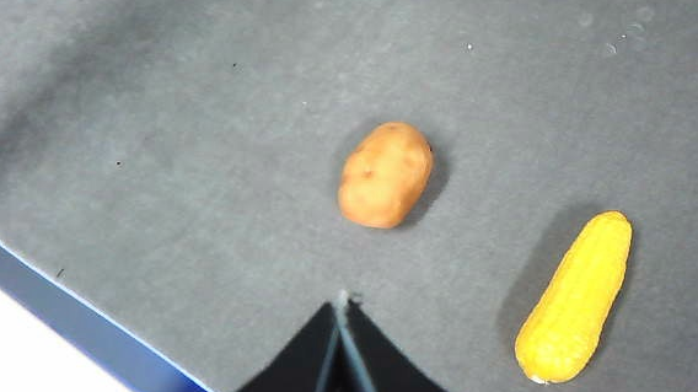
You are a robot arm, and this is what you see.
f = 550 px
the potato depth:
40.8 cm
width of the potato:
6.3 cm
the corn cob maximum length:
13.3 cm
